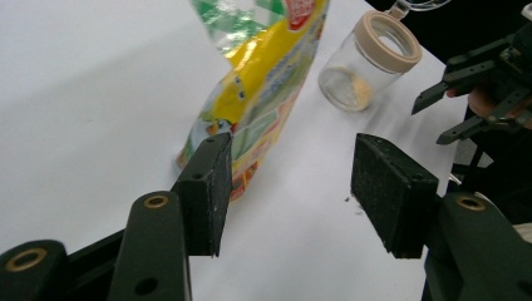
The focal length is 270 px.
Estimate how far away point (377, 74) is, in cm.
30.0
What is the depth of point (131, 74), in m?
0.263
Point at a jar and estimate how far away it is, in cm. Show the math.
Location: (378, 54)
Edges: (345, 40), (388, 84)
Size in the image = √((388 - 345)² + (84 - 40)²) = 62 px
Physical size ≈ 7.0 cm
Distance = focal length × physical size / size in the image = 270 × 7.0 / 62 = 30.5 cm
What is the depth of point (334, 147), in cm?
31.9
